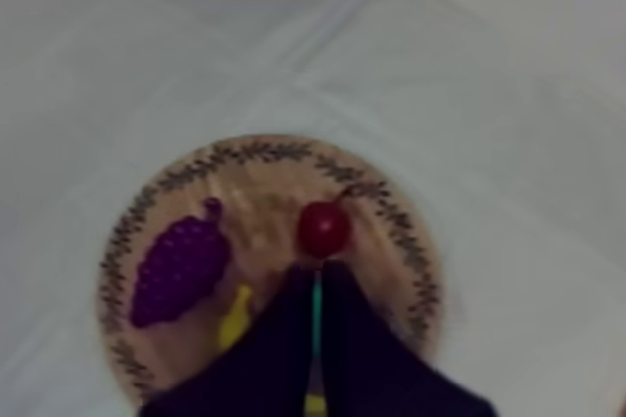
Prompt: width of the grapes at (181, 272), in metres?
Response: 0.063

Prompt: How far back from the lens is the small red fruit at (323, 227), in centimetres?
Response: 44.8

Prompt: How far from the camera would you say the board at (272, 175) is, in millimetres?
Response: 508

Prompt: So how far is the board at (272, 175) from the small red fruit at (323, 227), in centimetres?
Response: 8.7

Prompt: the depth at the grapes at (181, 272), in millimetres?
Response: 428

